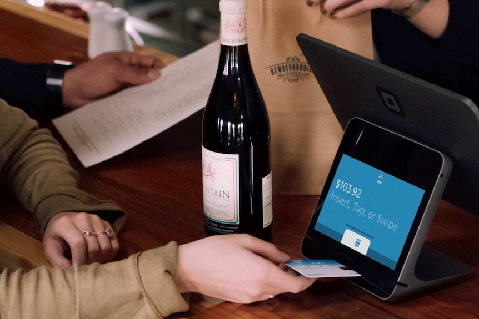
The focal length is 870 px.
**The blue card @ [320, 268] — how long is it?
(A) 7.4 centimetres
(B) 15.0 centimetres**
A

